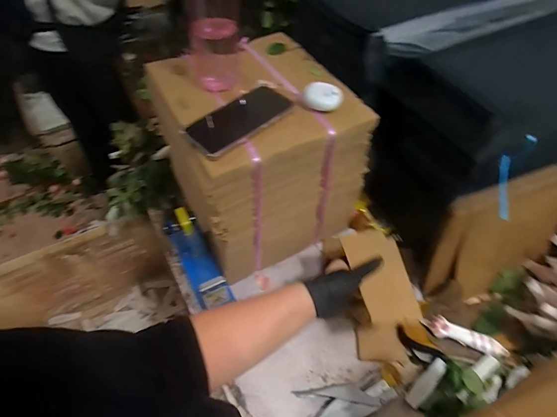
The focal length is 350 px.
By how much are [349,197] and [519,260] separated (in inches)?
14.28

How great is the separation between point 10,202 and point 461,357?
2345mm

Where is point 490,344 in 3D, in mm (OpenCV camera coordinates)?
(346, 223, 565)

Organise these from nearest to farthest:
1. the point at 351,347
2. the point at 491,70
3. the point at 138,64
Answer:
1. the point at 491,70
2. the point at 351,347
3. the point at 138,64

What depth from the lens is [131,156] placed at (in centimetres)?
87.7

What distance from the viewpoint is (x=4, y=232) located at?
1.843m

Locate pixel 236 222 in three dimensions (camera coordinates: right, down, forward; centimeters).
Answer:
(-6.5, 2.1, 53.9)

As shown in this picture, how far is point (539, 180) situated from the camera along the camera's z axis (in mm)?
557

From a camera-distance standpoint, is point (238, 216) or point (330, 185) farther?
point (330, 185)

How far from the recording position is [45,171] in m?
2.317

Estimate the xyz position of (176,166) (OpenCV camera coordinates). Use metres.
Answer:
(-0.258, -0.107, 0.873)

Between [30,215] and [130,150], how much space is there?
1.456 metres

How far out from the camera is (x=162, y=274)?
3.894 feet

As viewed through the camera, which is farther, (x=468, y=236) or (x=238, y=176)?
(x=468, y=236)

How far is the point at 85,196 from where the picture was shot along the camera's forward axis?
2104mm

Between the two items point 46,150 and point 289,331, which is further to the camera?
point 46,150

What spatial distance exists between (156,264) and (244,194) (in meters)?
0.797

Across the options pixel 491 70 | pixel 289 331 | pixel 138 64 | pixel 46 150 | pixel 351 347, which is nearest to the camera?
pixel 289 331

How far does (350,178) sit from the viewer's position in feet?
2.017

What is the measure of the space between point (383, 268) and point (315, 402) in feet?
0.798

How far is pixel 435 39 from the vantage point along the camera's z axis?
0.569 metres

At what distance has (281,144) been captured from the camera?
50.0 centimetres

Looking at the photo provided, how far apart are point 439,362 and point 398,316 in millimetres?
128
